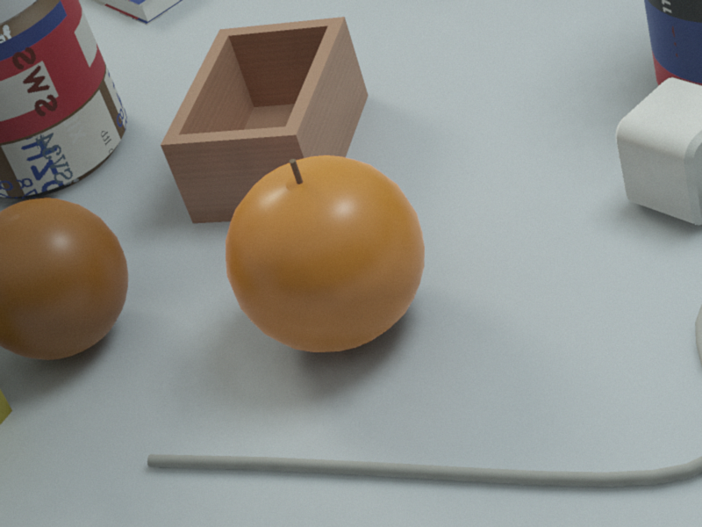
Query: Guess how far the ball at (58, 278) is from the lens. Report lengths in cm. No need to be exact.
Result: 60 cm
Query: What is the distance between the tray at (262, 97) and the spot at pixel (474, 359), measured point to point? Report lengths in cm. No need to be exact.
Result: 22 cm
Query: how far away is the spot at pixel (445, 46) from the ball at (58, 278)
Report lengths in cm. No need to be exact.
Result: 25 cm
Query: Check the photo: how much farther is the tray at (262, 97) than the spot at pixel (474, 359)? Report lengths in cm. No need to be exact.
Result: 16 cm
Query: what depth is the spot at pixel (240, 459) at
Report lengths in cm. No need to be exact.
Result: 56 cm
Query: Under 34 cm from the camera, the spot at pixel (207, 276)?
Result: No
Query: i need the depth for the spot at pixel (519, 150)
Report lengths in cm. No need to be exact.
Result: 67 cm
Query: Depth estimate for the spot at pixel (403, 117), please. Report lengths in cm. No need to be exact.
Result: 72 cm
